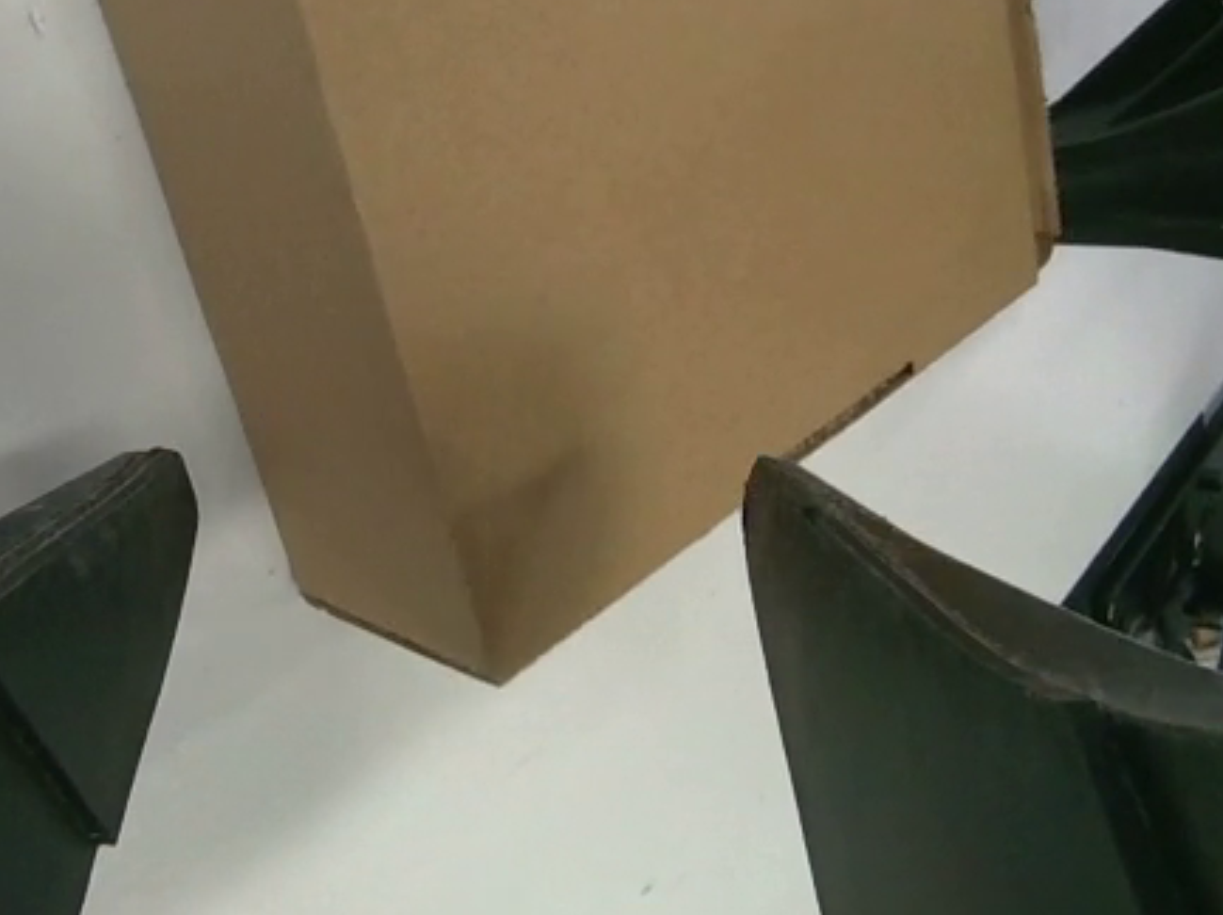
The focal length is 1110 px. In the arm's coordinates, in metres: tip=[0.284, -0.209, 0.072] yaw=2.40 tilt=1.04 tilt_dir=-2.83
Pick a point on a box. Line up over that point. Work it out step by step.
Box: pixel (571, 21)
Where the gripper would land: (397, 456)
Error right in the image ≈ 0.025 m
Error up in the image ≈ 0.065 m
Image right, in the arm's axes = (cos(yaw), sin(yaw)) = (cos(2.40), sin(2.40)) = (-0.737, 0.675)
Image up, in the arm's axes = (-sin(yaw), cos(yaw)) = (-0.675, -0.737)
Move = error right × image right + error up × image up = 0.025 × (-0.737, 0.675) + 0.065 × (-0.675, -0.737) = (-0.062, -0.031) m
New position = tip + move = (0.284, -0.209) + (-0.062, -0.031) = (0.222, -0.240) m
Length of the move = √((-0.062)² + (-0.031)²) = 0.069 m
Lined up to begin with (within 0.02 m)? 0.069 ≥ 0.02, so no
